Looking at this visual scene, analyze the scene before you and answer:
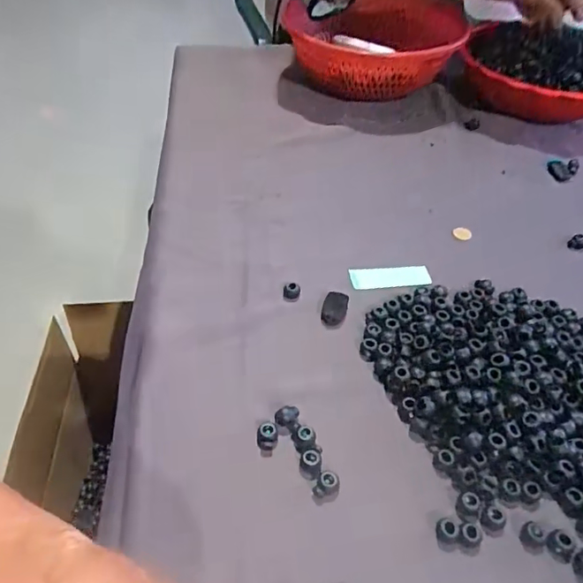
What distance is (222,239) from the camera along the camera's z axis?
1.761ft

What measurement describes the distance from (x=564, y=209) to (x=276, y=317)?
1.209ft

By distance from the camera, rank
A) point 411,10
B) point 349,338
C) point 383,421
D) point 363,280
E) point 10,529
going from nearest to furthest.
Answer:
1. point 10,529
2. point 383,421
3. point 349,338
4. point 363,280
5. point 411,10

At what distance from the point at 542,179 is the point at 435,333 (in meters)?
0.317

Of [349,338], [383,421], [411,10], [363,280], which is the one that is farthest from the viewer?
[411,10]

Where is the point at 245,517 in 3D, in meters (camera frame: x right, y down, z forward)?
(-0.031, 0.153, 0.351)

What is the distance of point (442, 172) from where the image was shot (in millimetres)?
632

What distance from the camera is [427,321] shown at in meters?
0.457

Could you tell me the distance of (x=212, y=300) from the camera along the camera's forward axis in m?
0.476

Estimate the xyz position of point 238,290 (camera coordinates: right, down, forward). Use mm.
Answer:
(-50, -1, 489)

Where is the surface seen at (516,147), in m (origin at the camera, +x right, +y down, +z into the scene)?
(0.296, -0.190, 0.682)

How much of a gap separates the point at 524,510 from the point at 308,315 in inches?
8.89

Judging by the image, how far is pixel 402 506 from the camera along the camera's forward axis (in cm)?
36.2

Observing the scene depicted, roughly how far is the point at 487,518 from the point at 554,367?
0.139 metres

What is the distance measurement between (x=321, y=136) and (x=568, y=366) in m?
0.413

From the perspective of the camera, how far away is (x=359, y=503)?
36.4cm

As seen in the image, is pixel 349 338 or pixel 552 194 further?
pixel 552 194

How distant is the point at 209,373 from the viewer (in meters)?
0.423

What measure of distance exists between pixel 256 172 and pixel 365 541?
0.418m

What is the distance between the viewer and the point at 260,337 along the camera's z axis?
0.456m

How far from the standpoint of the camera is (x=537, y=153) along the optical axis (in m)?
0.672

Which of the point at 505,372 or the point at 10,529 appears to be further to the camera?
the point at 505,372

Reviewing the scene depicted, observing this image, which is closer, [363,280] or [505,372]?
[505,372]
